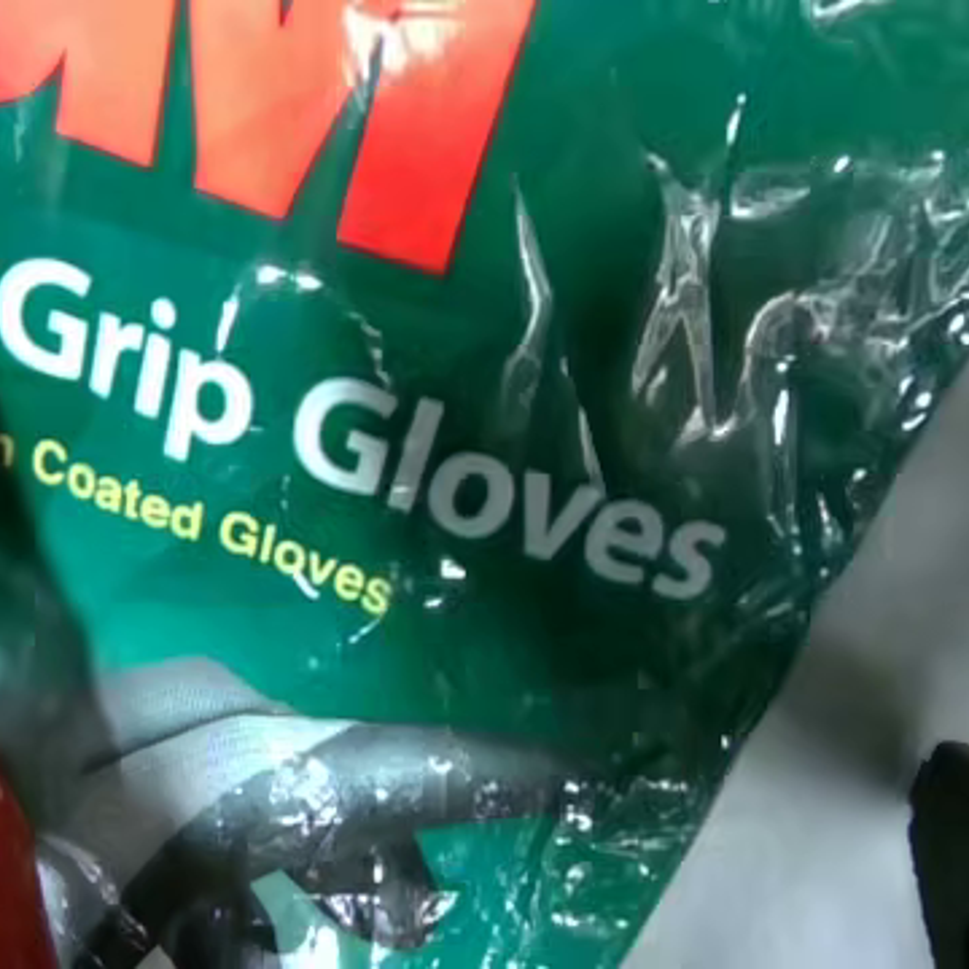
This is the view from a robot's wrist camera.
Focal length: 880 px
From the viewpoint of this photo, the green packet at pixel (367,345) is 9.0 centimetres away.
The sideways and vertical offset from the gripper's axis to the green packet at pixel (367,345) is 0.9 centimetres left and 4.6 centimetres up.
